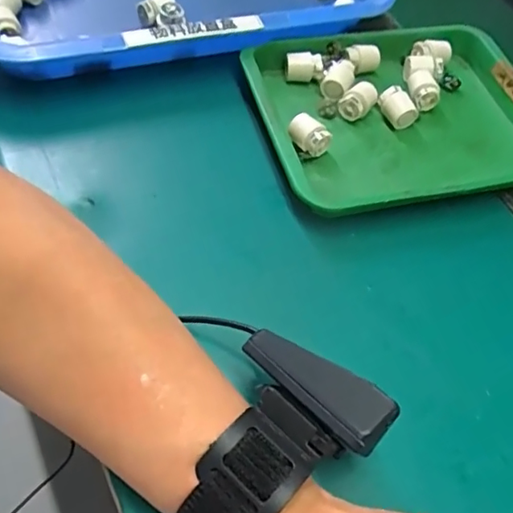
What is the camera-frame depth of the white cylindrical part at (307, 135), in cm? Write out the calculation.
Edges: (293, 117), (324, 153)
Actual size across the view ≈ 3.2 cm
Apparent size = √((324 - 293)² + (153 - 117)²) = 48 px
Focal length ≈ 550 px
Depth = focal length × actual size / apparent size = 550 × 3.2 / 48 = 36.7 cm
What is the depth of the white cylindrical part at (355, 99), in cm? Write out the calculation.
Edges: (372, 84), (343, 118)
Actual size across the view ≈ 3.3 cm
Apparent size = √((372 - 343)² + (118 - 84)²) = 45 px
Depth = focal length × actual size / apparent size = 550 × 3.3 / 45 = 40.3 cm
